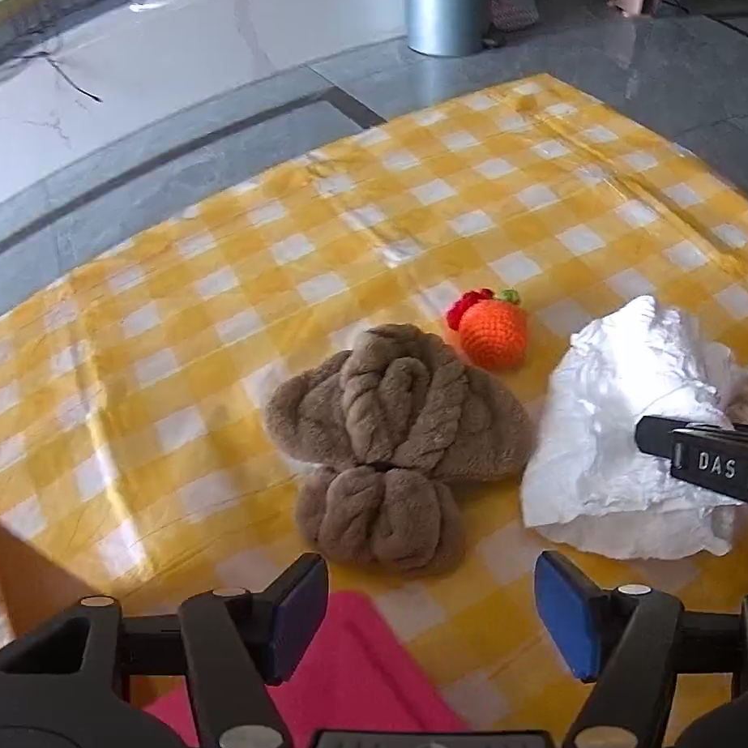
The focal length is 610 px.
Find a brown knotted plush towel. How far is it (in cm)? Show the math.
Pixel: (397, 439)
Edge pixels: (288, 379), (456, 501)
Size in pixels = √((456 - 288)² + (501 - 379)²) = 208 px
Actual size ≈ 10.3 cm
Distance = focal length · actual size / size in pixels = 610 · 10.3 / 208 = 30.2 cm
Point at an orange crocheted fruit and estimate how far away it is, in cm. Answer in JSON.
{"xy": [492, 332], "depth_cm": 33.5}
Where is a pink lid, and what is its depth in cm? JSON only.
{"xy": [348, 680], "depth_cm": 16.1}
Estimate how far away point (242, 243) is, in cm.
43.1
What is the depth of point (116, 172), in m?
1.204
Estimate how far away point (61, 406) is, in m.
0.350
